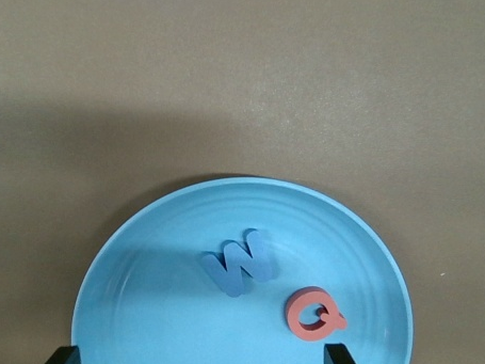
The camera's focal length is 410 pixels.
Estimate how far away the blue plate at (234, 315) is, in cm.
23.4
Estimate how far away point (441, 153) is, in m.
0.25
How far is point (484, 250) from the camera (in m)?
0.26
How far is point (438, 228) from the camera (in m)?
0.26
